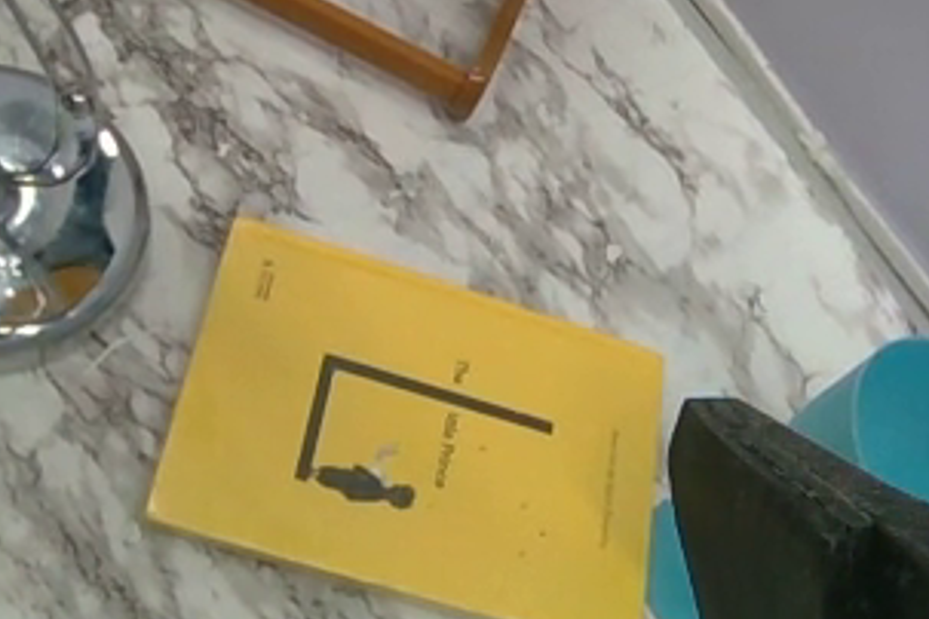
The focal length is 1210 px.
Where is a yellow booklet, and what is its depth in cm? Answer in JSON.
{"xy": [384, 427], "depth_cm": 52.3}
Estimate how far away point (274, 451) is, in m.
0.505
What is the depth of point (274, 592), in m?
0.491
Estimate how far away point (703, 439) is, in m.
0.138
